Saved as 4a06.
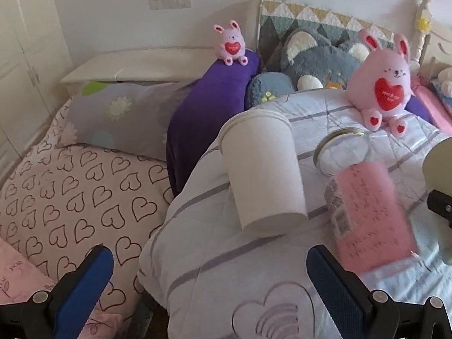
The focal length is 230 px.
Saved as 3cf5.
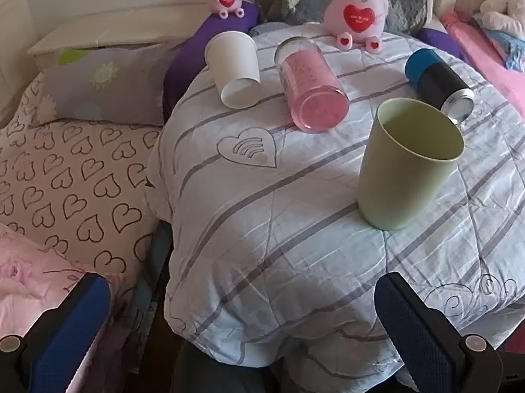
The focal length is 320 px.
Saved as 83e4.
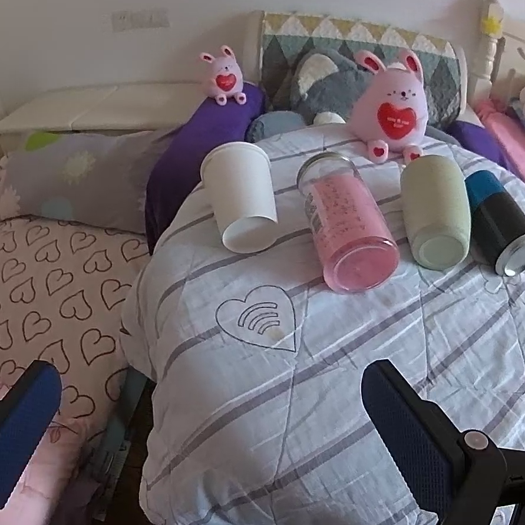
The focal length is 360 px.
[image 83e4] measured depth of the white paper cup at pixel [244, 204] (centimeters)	31.4
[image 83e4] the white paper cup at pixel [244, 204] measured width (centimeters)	6.1
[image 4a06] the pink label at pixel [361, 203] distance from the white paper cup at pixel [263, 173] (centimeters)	8.1
